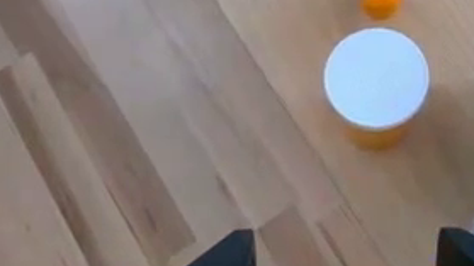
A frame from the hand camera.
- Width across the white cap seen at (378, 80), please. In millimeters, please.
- Roughly 46 mm.
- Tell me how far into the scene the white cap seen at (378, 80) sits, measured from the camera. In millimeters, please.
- Its depth is about 238 mm.
